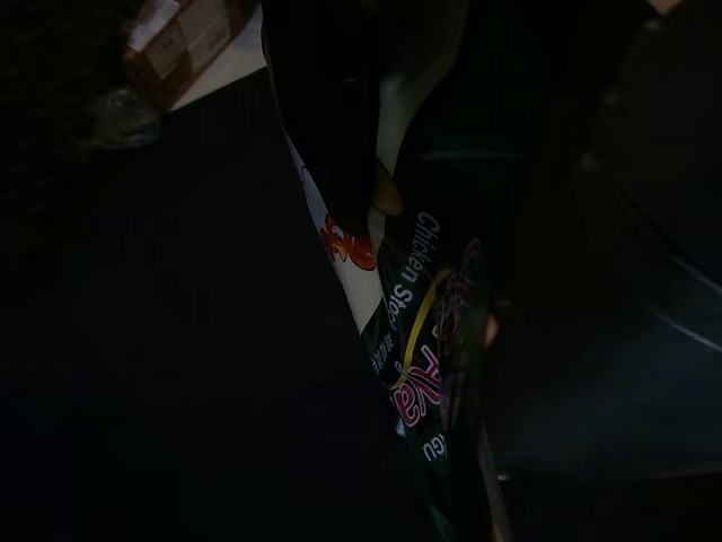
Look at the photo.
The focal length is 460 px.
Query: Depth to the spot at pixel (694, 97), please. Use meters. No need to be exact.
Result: 0.12
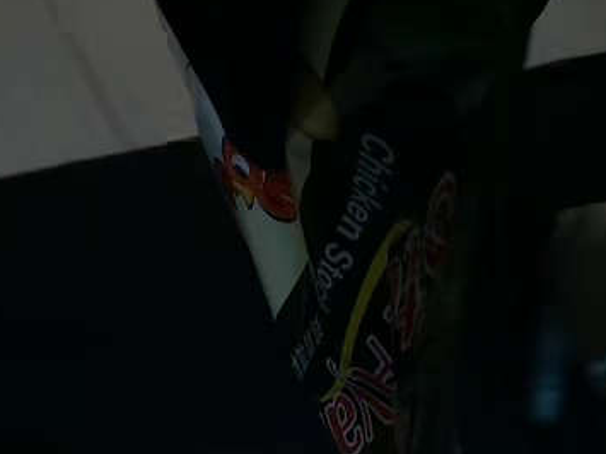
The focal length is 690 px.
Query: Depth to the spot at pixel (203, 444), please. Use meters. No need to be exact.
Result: 0.41
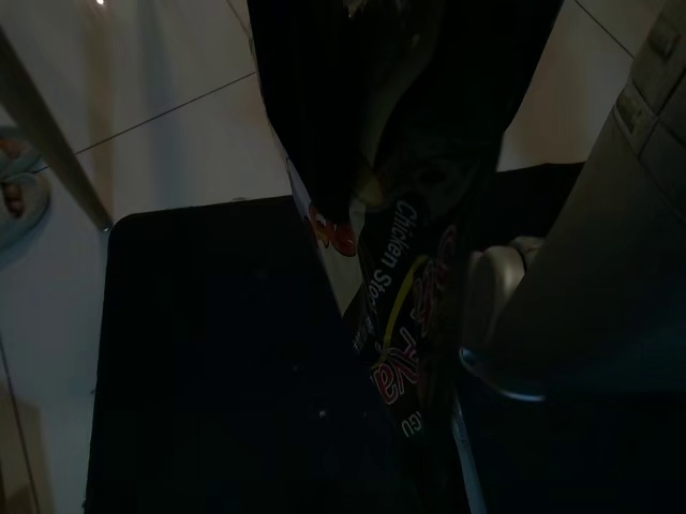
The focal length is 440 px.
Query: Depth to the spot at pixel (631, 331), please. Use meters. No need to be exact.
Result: 0.14
